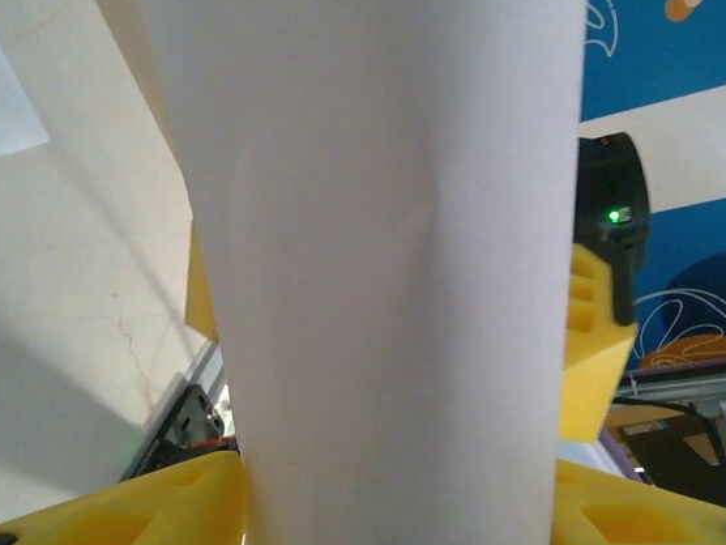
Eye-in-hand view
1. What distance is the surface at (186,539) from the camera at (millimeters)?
~66 millimetres.
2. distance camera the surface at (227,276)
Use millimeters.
~67 millimetres.
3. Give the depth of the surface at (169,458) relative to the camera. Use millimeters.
~441 millimetres.
